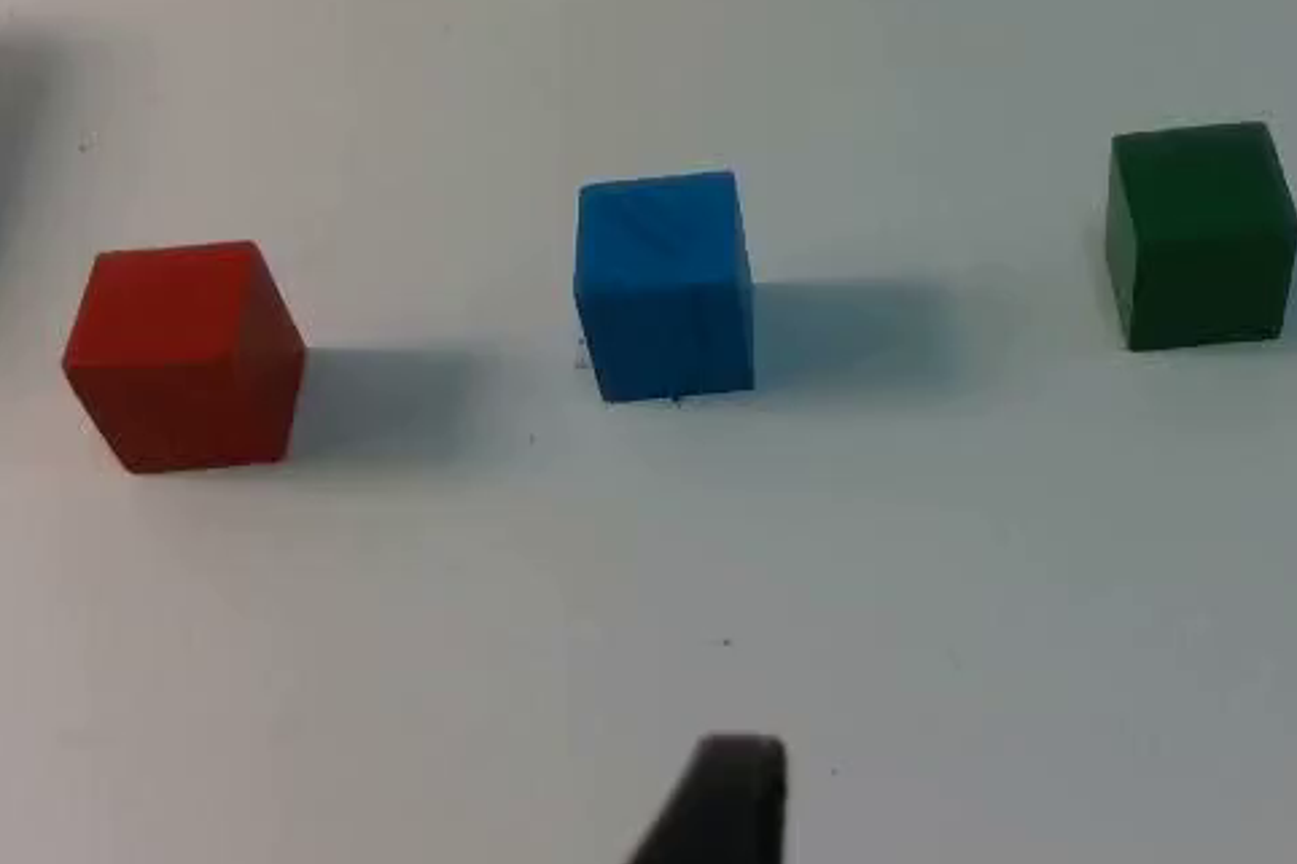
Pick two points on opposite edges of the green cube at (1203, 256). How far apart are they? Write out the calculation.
Physical size ≈ 6.7 cm
Edges: (1192, 128), (1212, 343)
Size in the image = √((1212 − 1192)² + (343 − 128)²) = 216 px
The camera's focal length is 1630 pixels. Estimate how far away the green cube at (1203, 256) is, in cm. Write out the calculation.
Distance from the camera = focal length × physical size ÷ size in the image = 1630 × 6.7 ÷ 216 = 50.6 cm
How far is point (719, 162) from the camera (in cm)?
59.4
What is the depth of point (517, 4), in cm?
66.6
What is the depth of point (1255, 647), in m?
0.45
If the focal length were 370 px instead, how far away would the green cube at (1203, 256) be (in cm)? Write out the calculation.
Distance from the camera = focal length × physical size ÷ size in the image = 370 × 6.7 ÷ 216 = 11.5 cm
